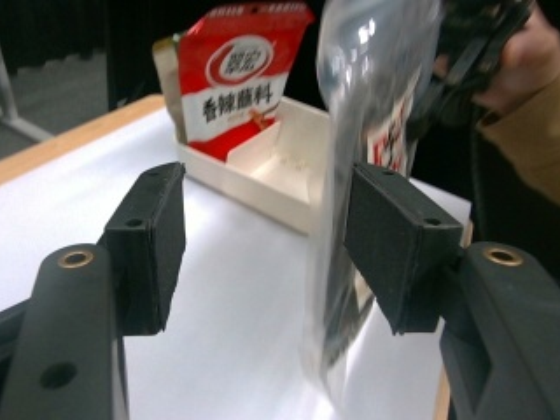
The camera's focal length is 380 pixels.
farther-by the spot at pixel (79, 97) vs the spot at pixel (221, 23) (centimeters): 162.7
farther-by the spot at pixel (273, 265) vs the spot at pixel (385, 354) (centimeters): 5.7
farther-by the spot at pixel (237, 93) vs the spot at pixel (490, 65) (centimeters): 19.0
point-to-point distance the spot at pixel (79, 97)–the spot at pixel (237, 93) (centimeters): 193.0
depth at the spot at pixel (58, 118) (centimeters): 179.6
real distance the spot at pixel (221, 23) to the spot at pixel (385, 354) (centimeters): 35.5
